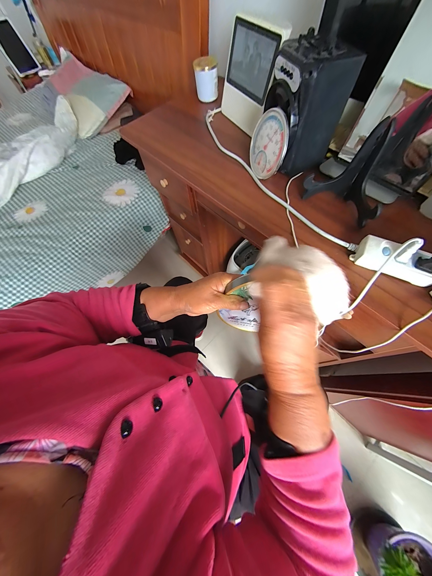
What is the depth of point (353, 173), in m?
0.34
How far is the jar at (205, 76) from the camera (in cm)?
62.0
